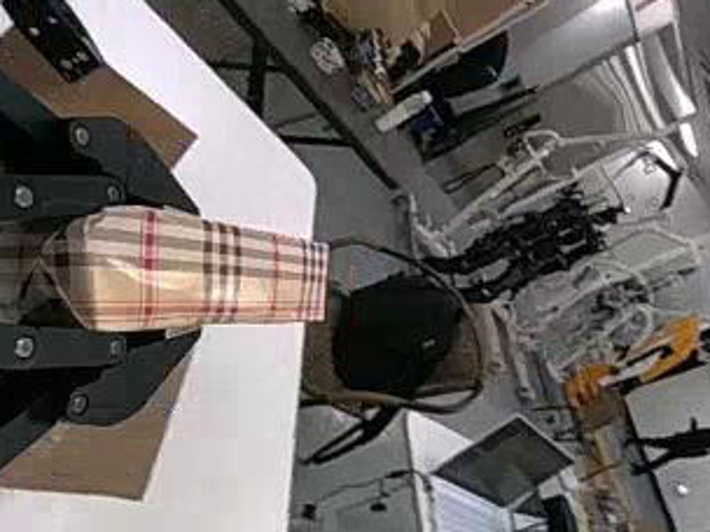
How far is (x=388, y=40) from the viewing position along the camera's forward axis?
1765mm

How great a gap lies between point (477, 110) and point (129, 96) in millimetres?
4684

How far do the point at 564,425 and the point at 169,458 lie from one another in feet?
16.361

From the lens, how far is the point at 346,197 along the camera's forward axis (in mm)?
3182

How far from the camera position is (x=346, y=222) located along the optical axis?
3025 mm

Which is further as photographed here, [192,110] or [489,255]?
[489,255]

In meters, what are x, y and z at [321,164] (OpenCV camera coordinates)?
(-0.196, -0.612, 3.093)

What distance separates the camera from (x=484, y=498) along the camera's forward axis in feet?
3.943

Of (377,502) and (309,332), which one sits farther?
(309,332)

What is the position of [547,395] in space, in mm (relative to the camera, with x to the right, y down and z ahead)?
(1904, 1282, 4835)

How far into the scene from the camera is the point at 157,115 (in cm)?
43.9

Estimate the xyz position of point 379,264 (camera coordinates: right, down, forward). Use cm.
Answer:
(15.7, -0.7, 312.0)

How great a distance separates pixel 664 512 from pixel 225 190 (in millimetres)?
8975

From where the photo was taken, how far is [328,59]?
146.2cm

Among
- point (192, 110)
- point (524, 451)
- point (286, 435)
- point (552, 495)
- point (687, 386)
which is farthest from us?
point (687, 386)

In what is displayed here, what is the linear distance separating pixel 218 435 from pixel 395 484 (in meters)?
0.636

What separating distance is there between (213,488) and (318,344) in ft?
3.223

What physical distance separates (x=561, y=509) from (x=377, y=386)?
586 mm

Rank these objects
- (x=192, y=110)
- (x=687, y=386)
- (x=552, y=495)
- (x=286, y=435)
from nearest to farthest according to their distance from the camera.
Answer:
(x=286, y=435)
(x=192, y=110)
(x=552, y=495)
(x=687, y=386)

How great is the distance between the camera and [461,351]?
1.608 m

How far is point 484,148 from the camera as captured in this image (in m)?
5.037

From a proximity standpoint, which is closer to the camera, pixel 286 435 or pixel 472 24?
pixel 286 435

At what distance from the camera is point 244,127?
2.786 ft
